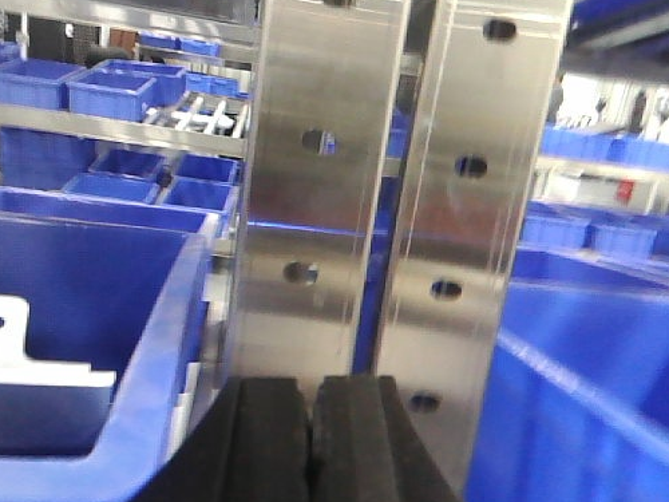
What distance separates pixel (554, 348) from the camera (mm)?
654 millimeters.

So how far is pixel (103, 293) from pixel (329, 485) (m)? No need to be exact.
0.56 meters.

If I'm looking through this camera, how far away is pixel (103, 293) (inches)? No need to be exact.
24 inches.

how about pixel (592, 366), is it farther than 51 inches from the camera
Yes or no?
No.

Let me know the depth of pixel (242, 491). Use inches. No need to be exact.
3 inches.

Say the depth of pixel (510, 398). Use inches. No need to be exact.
15 inches.

